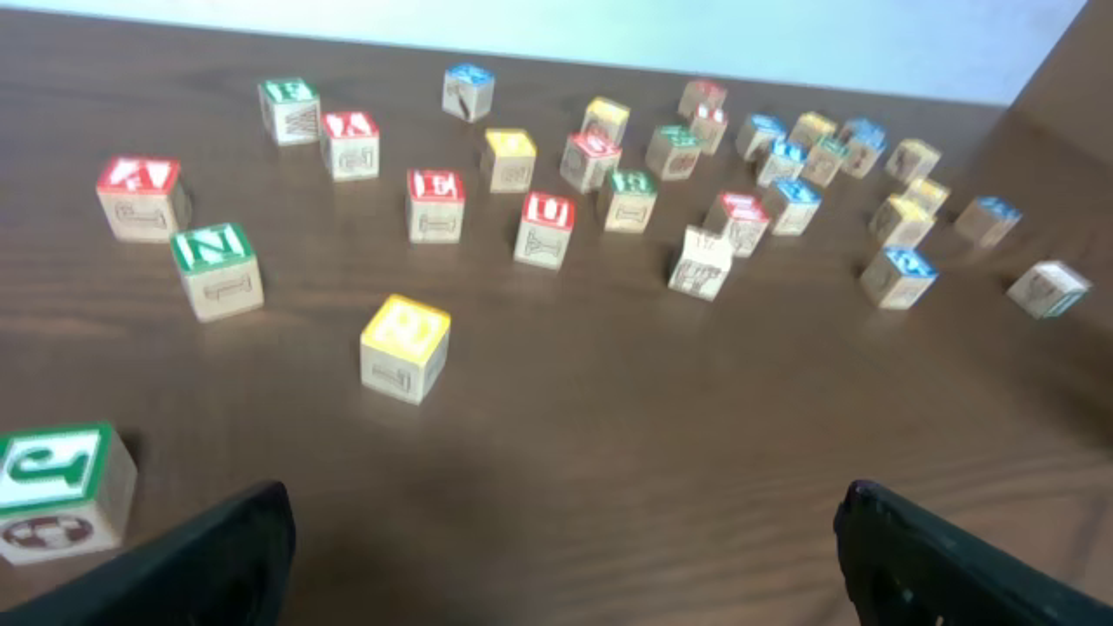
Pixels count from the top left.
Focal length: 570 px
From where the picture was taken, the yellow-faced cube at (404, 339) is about 24.1 centimetres away.
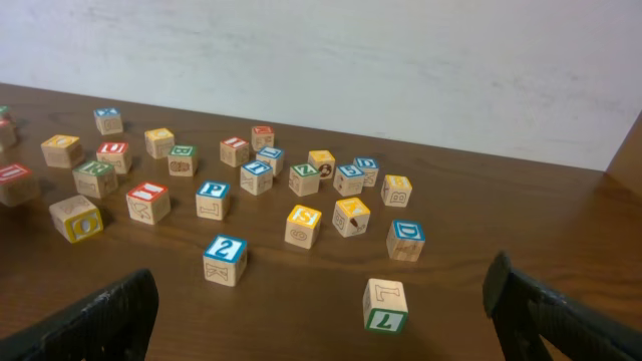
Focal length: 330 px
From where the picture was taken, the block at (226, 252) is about 28.3 centimetres away.
